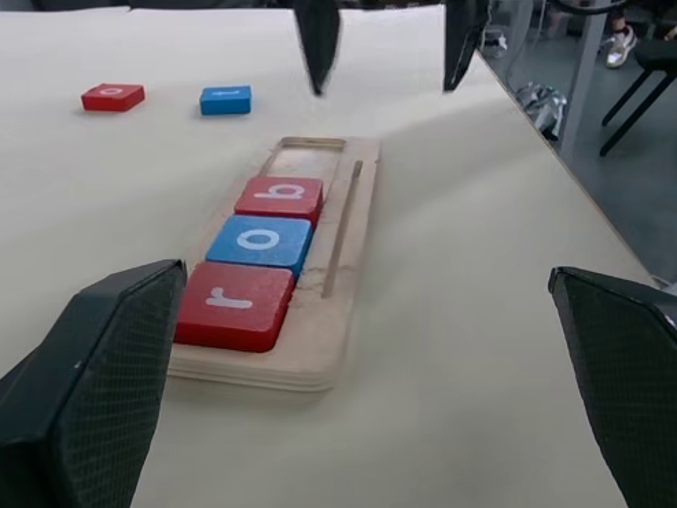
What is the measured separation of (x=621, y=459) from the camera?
76mm

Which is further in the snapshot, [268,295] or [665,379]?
[268,295]

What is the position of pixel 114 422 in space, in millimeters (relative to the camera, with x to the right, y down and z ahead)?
(-27, 21, 64)

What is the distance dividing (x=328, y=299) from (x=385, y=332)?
0.71 inches

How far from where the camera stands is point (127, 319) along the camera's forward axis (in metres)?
0.07

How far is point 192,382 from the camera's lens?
0.13 metres

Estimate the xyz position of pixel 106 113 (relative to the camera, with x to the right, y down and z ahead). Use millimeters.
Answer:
(-138, -83, 314)

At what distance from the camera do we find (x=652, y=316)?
0.229 feet

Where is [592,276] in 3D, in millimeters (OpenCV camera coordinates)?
(41, 4, 87)

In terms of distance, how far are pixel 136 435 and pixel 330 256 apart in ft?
0.33

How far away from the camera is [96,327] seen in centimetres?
6.4

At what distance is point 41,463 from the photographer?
0.05 meters

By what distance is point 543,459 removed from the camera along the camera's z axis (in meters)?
0.10

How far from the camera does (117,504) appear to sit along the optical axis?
0.07m

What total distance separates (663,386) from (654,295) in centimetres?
1.4

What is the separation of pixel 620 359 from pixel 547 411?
0.125ft

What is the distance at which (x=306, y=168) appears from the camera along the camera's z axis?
0.23 meters

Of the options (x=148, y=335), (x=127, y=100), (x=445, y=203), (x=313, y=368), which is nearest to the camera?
(x=148, y=335)

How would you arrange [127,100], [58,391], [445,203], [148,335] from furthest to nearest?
1. [127,100]
2. [445,203]
3. [148,335]
4. [58,391]

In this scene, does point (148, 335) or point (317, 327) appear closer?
point (148, 335)

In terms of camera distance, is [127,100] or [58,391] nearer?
[58,391]
